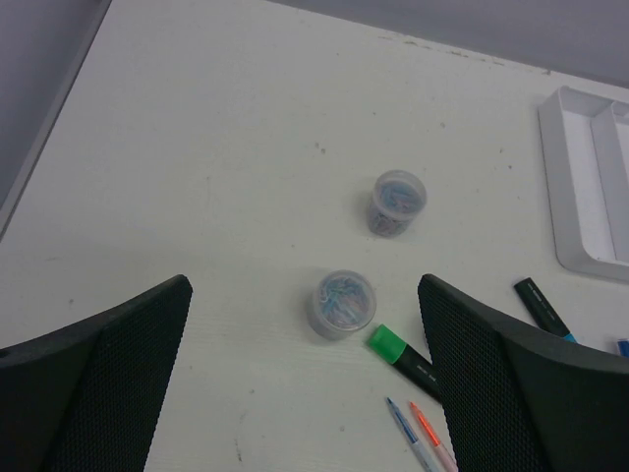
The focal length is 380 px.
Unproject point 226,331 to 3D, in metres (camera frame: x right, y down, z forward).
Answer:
(-0.093, 0.091, 0.377)

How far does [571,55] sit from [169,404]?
0.76 meters

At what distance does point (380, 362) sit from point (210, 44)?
1.484ft

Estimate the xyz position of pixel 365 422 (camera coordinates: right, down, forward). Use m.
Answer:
(0.043, 0.177, 0.368)

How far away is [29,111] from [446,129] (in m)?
0.51

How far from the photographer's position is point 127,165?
423mm

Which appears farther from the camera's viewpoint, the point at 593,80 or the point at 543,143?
the point at 593,80

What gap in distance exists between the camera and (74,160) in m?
0.41

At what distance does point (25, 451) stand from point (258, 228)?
14.14 inches

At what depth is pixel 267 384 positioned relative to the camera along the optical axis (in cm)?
36.5

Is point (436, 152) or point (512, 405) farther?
point (436, 152)

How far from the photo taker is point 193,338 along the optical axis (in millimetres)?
369

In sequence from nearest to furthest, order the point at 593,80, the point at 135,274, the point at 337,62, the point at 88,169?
the point at 135,274 < the point at 88,169 < the point at 337,62 < the point at 593,80

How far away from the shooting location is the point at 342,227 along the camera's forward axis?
0.44 meters

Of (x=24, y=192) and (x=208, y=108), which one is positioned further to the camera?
(x=208, y=108)

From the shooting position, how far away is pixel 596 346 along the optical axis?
44.1 centimetres

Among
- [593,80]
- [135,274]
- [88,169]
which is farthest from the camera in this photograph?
[593,80]

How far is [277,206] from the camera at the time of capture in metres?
0.44

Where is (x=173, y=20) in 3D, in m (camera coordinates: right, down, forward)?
(-0.199, -0.295, 0.511)

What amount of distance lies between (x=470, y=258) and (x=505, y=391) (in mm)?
394

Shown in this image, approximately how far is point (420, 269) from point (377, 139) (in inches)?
7.06

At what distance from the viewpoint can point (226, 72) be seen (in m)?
0.49

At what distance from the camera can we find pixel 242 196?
0.43m
